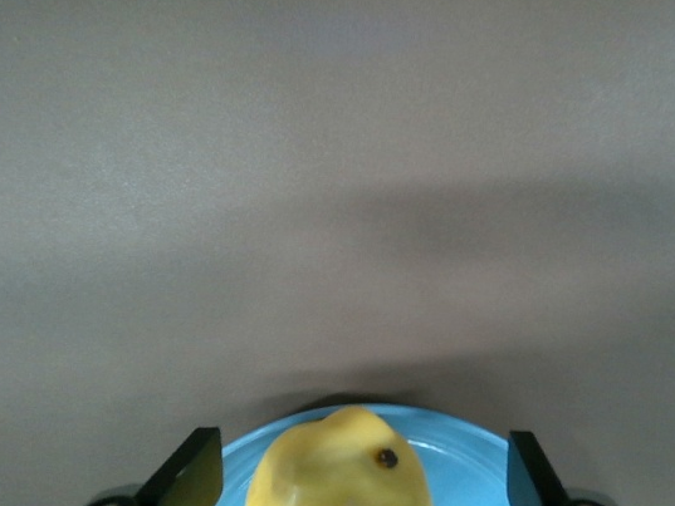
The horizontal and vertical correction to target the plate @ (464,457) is 1.4 inches to the right and 0.9 inches down.
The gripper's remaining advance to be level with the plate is 1.2 inches.
